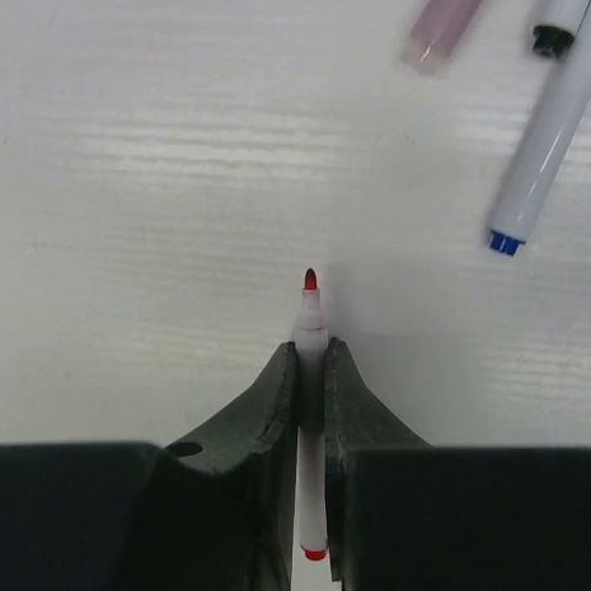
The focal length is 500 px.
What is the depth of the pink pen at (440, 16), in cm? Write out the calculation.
True span ≈ 1.2 cm
Opposite edges: (424, 7), (464, 31)
Span in the image = √((464 − 424)² + (31 − 7)²) = 47 px
Distance from the camera = focal length × true span ÷ span in the image = 500 × 1.2 ÷ 47 = 12.8 cm
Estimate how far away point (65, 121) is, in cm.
14.7
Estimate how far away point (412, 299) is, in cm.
14.5
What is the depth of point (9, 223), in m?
0.16
